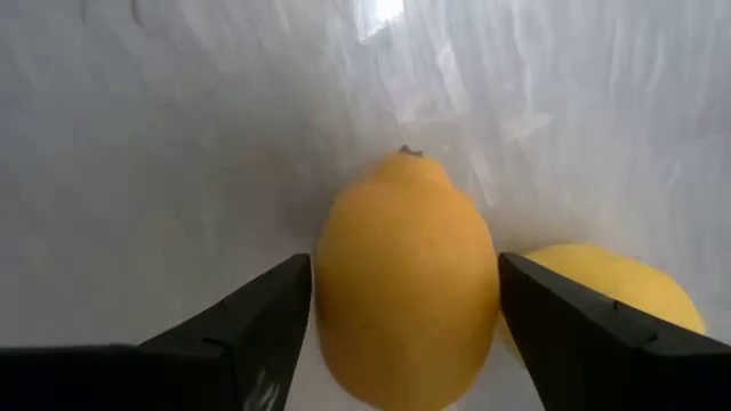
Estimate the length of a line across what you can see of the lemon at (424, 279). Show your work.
True size: about 4.7 cm
Endpoints: (314, 283), (498, 277)
Size in pixels = sqrt((498 - 314)^2 + (283 - 277)^2) = 184 px
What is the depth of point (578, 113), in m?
0.122
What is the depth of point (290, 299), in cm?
8.4
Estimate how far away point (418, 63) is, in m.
0.111
